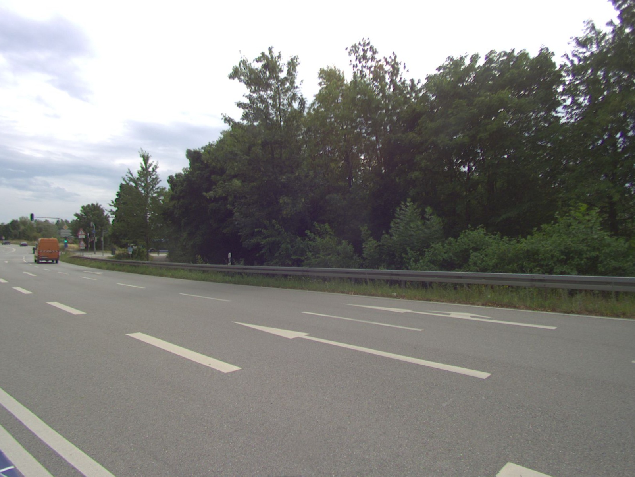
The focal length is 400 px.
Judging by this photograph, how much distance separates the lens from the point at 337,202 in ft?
69.9

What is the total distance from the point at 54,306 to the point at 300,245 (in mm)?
9700

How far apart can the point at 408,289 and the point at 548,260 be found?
3848 mm

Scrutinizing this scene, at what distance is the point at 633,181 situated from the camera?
50.4 feet

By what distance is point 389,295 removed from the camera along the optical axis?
12264mm

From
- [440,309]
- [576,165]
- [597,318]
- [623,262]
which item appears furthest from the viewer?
[576,165]

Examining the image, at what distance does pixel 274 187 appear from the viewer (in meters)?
20.2

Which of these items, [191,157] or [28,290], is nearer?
[28,290]

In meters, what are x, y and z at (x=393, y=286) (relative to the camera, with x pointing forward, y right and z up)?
(14.26, 2.67, -1.64)

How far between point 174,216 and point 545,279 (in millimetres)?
27693

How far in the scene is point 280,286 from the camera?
610 inches

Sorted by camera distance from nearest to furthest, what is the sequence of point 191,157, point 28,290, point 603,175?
point 28,290, point 603,175, point 191,157

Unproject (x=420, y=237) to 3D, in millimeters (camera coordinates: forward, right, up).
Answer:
(14003, 3509, 32)

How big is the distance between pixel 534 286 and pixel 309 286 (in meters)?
7.38

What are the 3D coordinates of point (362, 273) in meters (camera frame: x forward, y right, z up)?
(13.66, 1.49, -1.17)

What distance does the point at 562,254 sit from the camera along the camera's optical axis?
436 inches

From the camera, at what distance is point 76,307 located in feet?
31.9

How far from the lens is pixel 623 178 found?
15296 mm

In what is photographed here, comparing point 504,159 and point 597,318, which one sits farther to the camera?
point 504,159

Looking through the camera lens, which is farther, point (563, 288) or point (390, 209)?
point (390, 209)

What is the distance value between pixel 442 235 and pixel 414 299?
11.0 feet

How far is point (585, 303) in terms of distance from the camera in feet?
30.1

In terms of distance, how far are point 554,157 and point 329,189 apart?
41.1 feet
